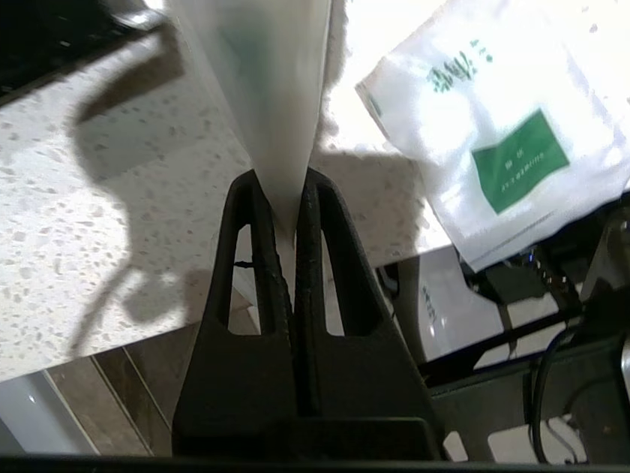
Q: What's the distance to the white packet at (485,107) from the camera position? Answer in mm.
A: 160 mm.
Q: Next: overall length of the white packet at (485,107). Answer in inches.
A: I'd guess 3.5 in.
